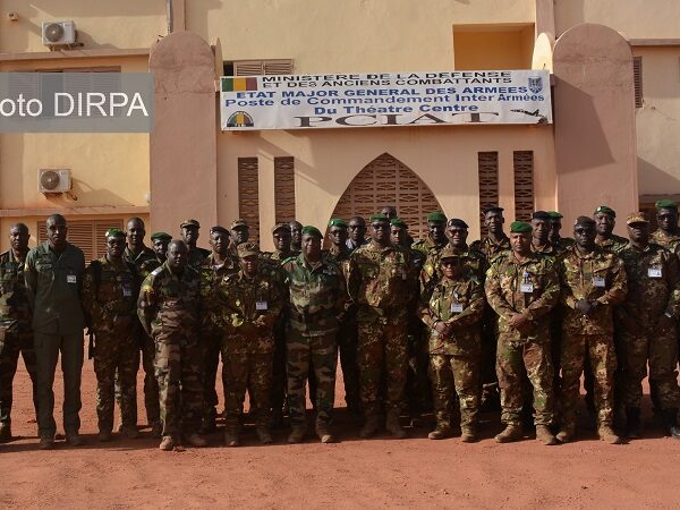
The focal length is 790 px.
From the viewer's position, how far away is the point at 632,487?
18.4 ft

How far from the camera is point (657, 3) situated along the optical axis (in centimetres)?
1577

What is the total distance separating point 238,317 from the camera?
714cm

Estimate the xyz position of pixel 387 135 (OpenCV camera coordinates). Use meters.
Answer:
(0.78, -1.97, 13.04)

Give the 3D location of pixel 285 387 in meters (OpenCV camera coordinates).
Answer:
(-0.55, 1.33, 7.94)

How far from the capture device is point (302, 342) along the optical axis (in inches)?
286

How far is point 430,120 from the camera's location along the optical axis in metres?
12.8

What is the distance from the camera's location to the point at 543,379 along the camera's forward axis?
6812 mm

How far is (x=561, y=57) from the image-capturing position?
12.9m

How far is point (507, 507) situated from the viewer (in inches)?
208

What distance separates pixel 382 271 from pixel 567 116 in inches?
273

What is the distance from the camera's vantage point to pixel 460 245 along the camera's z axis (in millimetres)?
7234

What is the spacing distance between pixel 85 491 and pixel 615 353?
4.67m

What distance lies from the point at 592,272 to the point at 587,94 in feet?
22.5

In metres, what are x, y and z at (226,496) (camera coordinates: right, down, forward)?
(-0.81, 1.72, 5.64)

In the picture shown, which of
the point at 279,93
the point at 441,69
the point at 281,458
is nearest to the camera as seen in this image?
the point at 281,458

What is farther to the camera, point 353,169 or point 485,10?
point 485,10

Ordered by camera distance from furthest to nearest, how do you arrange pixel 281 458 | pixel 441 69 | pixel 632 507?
pixel 441 69 → pixel 281 458 → pixel 632 507

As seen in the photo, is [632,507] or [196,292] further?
[196,292]

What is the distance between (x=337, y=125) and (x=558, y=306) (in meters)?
6.64

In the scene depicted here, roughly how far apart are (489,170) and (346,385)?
6.03m

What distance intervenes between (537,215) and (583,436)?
2043mm

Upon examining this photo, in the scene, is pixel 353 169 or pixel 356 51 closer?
pixel 353 169
